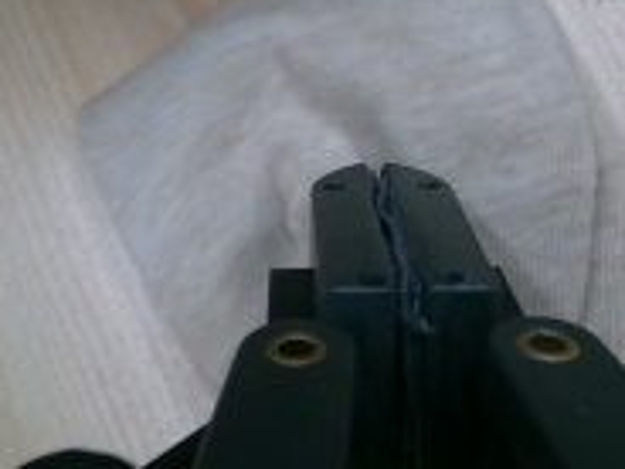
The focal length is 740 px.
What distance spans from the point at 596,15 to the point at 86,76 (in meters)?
0.102

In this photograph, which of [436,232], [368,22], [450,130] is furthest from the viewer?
[368,22]

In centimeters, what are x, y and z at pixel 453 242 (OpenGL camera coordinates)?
(1.4, -0.1, -7.1)

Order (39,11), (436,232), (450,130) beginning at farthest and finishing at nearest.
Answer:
1. (39,11)
2. (450,130)
3. (436,232)

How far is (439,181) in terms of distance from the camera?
0.278ft

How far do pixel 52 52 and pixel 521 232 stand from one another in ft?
0.342

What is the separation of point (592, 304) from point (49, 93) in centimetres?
11.2

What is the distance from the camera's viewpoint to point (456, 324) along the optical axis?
0.065 metres

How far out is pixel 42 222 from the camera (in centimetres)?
14.7

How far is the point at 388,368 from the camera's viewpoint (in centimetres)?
6.8

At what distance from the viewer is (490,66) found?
0.123 metres

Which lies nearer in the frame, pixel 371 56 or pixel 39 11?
pixel 371 56

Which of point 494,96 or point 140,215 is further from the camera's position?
point 140,215

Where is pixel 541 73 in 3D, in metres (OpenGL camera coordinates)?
(0.040, 0.028, -0.127)

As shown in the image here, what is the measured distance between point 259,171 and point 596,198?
0.058m

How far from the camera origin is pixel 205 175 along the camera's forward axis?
5.31 inches

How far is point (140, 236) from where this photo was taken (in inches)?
5.54

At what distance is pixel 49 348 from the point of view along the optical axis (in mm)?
142

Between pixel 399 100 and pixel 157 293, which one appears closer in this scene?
pixel 399 100

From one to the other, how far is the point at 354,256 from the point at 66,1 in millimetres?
113

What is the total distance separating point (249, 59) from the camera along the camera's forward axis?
0.138 m

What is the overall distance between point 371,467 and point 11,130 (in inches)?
4.49

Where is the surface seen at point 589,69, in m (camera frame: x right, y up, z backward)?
(0.051, 0.031, -0.135)
